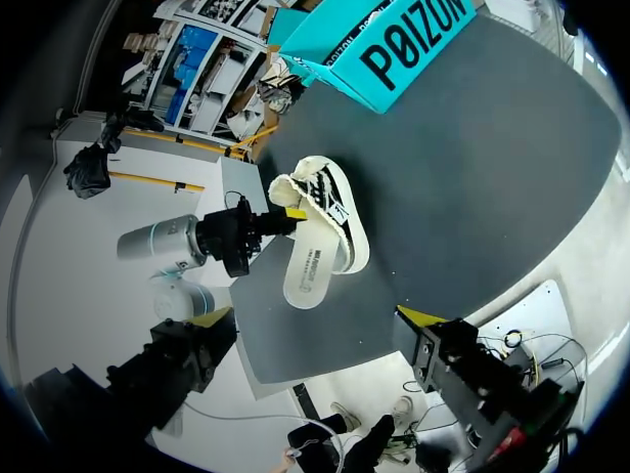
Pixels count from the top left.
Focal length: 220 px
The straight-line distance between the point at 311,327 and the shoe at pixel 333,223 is 9.9 in.
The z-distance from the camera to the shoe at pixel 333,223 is 13.4 in.
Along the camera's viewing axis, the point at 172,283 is 12.4 in out.
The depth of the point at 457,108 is 9.8 in.
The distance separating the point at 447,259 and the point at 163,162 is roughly 93.1 in.
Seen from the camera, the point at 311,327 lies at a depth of 17.8 in.
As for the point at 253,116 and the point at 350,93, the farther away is the point at 253,116.
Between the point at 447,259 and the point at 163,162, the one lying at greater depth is the point at 163,162.
